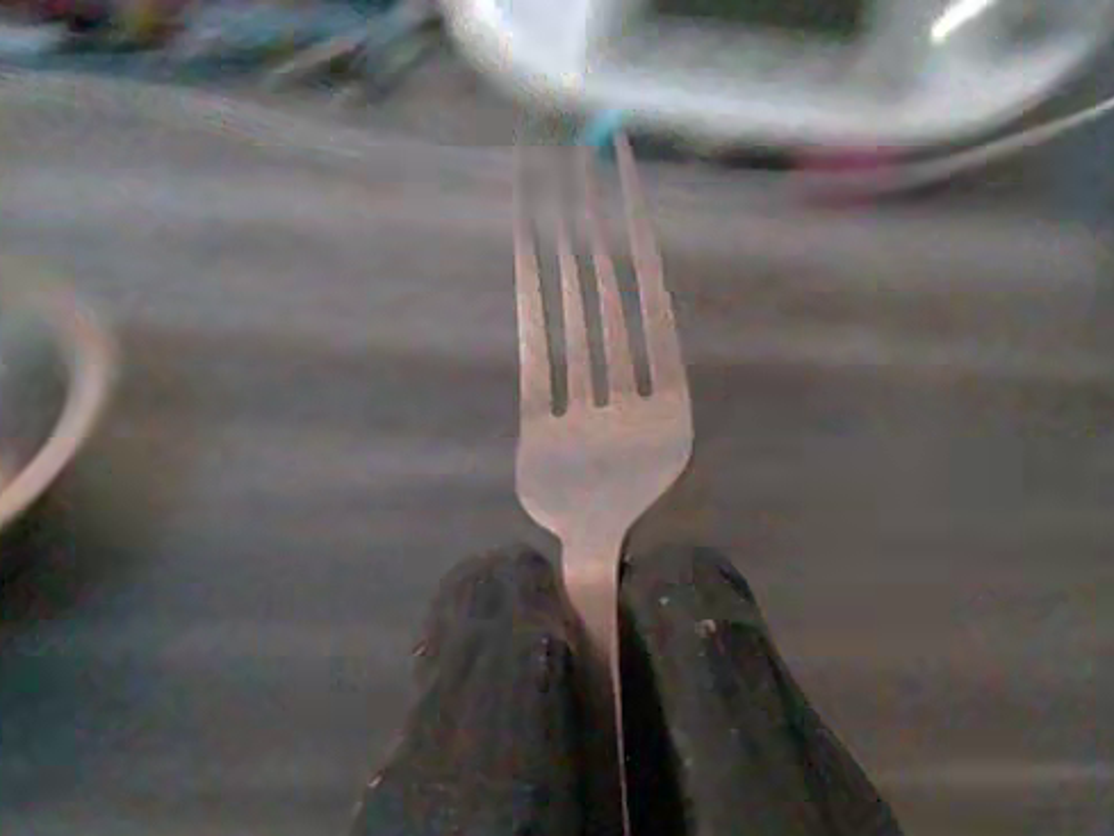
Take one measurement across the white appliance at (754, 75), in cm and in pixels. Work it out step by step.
Physical size ≈ 21.3 cm
Edge pixels: (490, 75), (1074, 75)
Apparent size = 1074 − 490 = 584 px
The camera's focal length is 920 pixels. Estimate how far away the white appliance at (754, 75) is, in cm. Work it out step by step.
Depth = focal length × physical size / apparent size = 920 × 21.3 / 584 = 33.6 cm
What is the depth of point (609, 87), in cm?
34.5
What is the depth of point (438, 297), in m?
0.271
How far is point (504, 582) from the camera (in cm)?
8.4
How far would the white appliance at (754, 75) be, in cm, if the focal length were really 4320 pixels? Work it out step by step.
Depth = focal length × physical size / apparent size = 4320 × 21.3 / 584 = 157.6 cm
